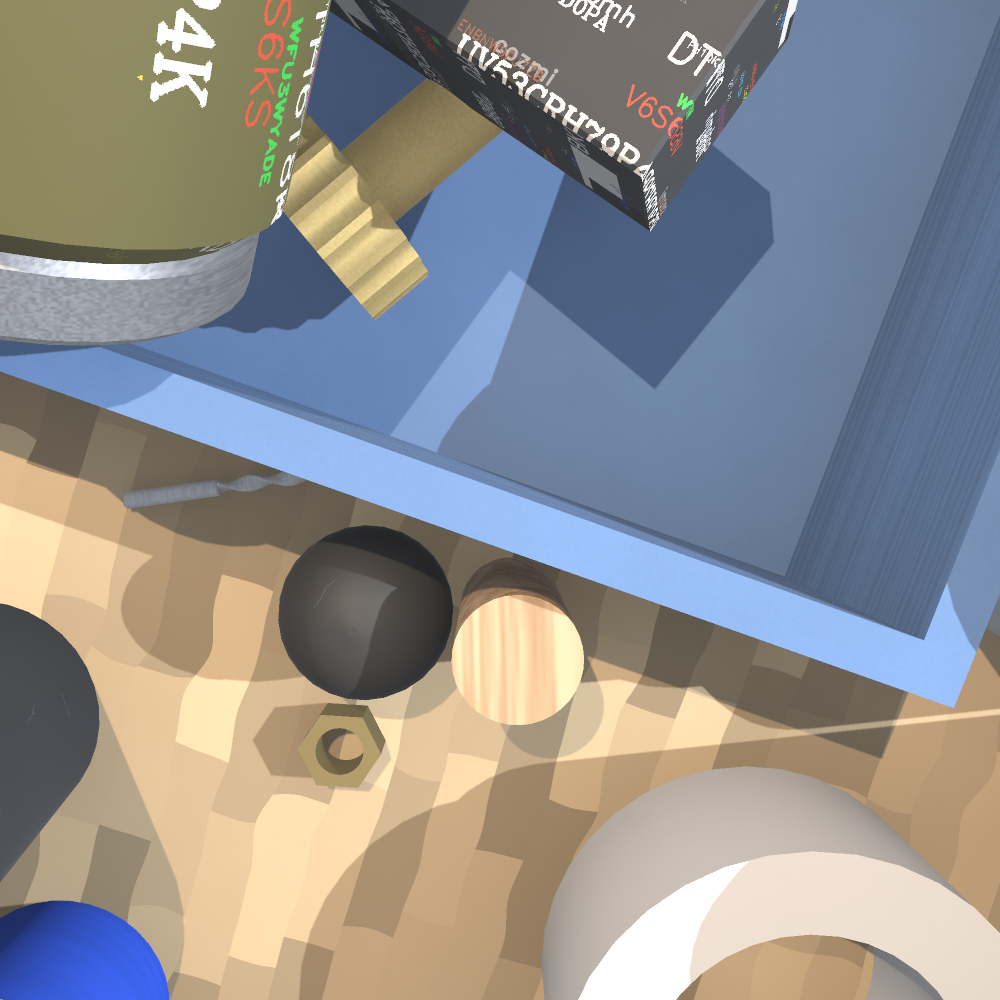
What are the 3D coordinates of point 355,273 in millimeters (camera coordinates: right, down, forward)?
(-31, -49, 177)

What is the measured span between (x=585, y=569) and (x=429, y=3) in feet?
0.343

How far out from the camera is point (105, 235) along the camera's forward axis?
0.117m

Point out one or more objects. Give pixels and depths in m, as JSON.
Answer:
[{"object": "nut", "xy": [333, 766], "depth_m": 0.224}]

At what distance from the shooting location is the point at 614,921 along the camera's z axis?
7.50 inches

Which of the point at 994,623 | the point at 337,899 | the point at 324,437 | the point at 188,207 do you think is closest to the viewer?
the point at 188,207

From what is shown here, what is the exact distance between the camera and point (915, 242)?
21.7 cm

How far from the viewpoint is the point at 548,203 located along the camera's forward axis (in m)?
0.216

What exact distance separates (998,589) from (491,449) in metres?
0.121

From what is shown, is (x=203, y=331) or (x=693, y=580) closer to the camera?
(x=693, y=580)

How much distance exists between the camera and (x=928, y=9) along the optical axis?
0.214 meters

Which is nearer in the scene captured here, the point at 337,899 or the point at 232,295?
the point at 232,295

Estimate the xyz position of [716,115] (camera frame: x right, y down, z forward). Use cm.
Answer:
(4.2, -7.4, 15.8)

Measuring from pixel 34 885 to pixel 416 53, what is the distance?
23.8 cm

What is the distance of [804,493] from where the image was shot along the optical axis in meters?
0.223

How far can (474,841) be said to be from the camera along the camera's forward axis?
0.232 metres

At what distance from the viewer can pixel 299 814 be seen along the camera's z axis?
23.0cm

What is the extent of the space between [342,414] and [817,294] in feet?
0.428
